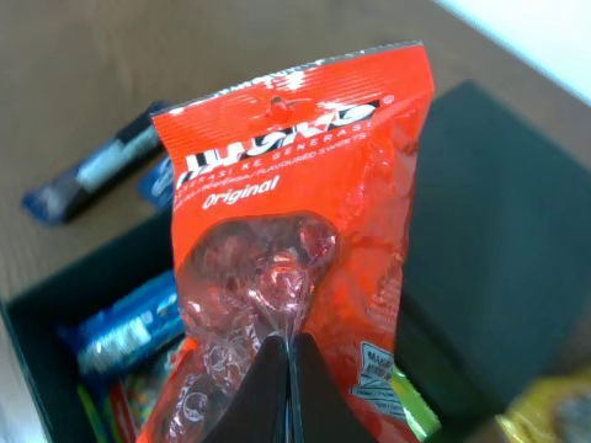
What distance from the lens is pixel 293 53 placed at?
415mm

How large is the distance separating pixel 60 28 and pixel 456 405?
520mm

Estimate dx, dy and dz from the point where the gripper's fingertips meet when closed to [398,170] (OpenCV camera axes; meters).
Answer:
(0.038, -0.051, 0.040)

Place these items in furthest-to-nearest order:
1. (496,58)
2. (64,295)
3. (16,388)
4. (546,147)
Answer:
(496,58)
(546,147)
(16,388)
(64,295)

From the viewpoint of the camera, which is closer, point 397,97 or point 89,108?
point 397,97

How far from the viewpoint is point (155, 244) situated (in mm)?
255

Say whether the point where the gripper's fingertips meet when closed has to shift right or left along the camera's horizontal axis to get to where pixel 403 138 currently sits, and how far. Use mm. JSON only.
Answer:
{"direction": "right", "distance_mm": 40}

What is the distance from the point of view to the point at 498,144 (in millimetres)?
359

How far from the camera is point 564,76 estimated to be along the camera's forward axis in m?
0.402

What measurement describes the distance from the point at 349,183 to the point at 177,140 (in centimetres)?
6.7

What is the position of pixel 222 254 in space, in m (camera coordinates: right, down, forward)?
(-0.024, 0.010, 0.127)

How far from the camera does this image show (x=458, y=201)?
0.988 ft

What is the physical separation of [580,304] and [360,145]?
0.778ft

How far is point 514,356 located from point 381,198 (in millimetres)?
149

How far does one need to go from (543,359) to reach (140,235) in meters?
0.244

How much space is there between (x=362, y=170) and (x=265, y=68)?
0.310 m

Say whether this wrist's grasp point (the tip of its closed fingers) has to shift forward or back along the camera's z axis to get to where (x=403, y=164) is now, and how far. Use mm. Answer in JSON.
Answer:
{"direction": "forward", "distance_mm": 41}

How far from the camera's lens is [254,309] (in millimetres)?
116

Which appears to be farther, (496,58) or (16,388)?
(496,58)

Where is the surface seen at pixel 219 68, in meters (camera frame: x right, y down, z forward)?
(-0.078, -0.157, 0.406)

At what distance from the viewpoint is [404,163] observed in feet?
0.446

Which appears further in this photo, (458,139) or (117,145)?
(458,139)

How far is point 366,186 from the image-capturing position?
132 millimetres

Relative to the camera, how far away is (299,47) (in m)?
0.419

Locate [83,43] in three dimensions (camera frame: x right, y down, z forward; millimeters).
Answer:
(-232, -195, 425)

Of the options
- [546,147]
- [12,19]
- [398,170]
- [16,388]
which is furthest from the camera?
[12,19]

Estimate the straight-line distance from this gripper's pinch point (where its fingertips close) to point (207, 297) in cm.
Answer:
4.0
